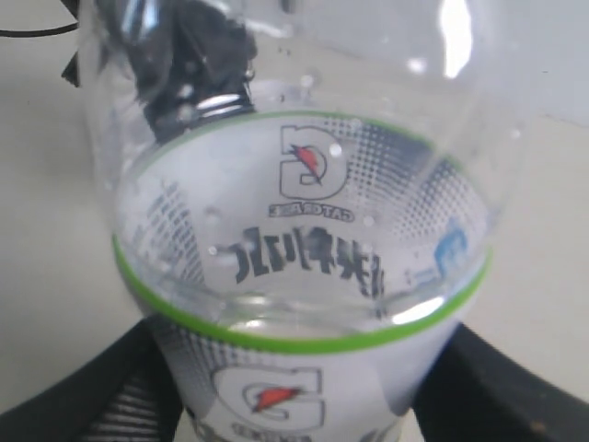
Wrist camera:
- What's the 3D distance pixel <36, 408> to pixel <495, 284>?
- Best guess: 276 mm.
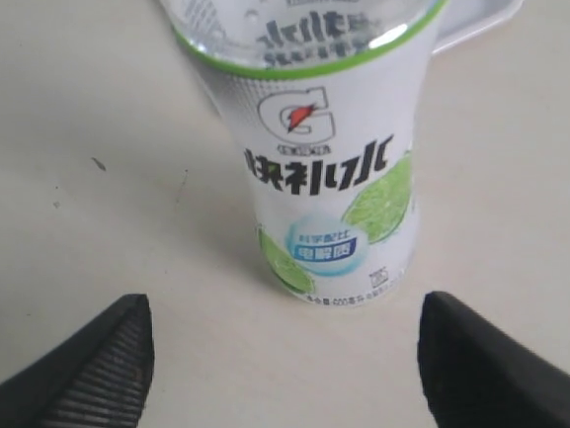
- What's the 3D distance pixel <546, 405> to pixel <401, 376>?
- Best guess: 135 mm.
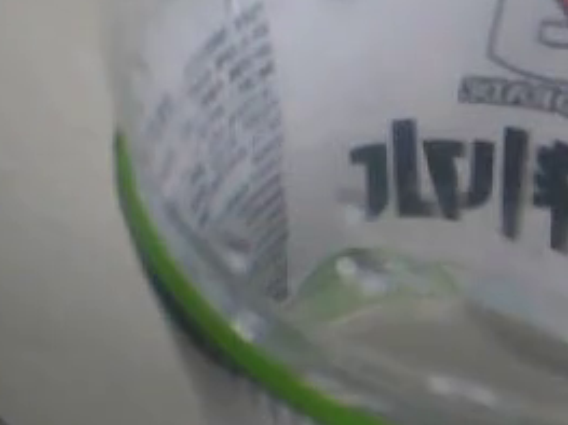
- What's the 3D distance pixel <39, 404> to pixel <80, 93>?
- Best guess: 86 mm.
